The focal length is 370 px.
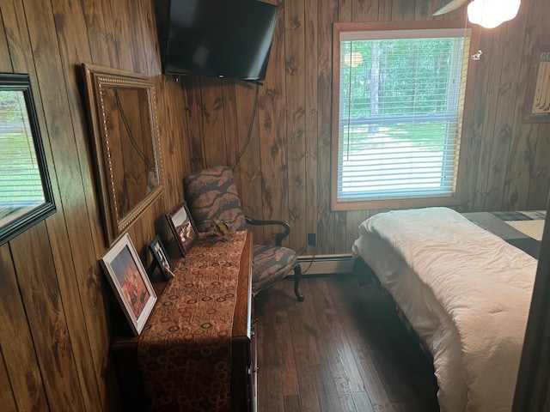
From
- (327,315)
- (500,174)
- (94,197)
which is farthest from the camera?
(500,174)

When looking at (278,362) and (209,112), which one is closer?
(278,362)

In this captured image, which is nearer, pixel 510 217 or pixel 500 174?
pixel 510 217

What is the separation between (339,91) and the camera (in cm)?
308

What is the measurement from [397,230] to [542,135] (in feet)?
6.28

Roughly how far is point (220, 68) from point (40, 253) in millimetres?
1982

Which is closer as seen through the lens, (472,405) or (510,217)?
(472,405)

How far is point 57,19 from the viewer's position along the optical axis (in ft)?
3.47

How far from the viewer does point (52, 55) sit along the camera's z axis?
1.02 meters

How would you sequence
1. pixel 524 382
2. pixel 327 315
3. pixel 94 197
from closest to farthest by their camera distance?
pixel 524 382
pixel 94 197
pixel 327 315

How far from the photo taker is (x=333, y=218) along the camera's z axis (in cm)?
338

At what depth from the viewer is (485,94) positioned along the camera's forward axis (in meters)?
3.17

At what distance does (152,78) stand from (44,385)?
5.25 feet

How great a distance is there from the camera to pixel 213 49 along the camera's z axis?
2.42 metres

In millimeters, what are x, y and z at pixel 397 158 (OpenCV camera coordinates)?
(1073, -418, 3283)

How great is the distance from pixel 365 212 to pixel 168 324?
236 cm

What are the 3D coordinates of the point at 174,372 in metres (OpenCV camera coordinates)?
(-0.36, 0.59, 1.34)

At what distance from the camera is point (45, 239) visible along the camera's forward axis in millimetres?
946

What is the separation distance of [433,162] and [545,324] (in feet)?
9.52

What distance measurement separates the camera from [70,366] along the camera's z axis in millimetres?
1047

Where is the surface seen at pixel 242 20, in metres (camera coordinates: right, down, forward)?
(-0.21, -1.21, 2.45)

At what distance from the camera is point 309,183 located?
327cm

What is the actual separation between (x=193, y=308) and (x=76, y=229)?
59 centimetres
